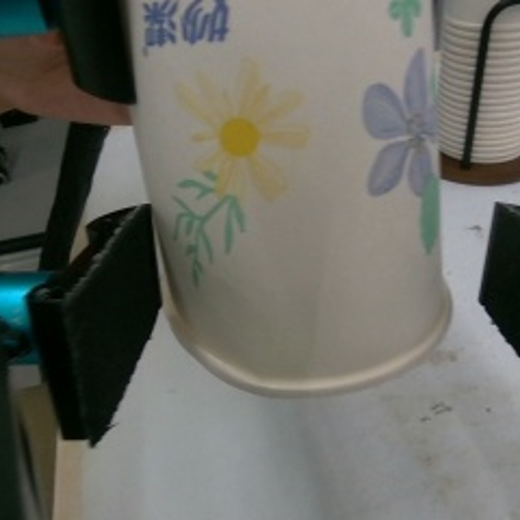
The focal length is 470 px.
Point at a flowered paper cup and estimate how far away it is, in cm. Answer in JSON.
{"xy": [284, 113], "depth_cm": 7.9}
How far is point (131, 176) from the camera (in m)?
0.418
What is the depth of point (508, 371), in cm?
22.9
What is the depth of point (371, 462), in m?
0.201
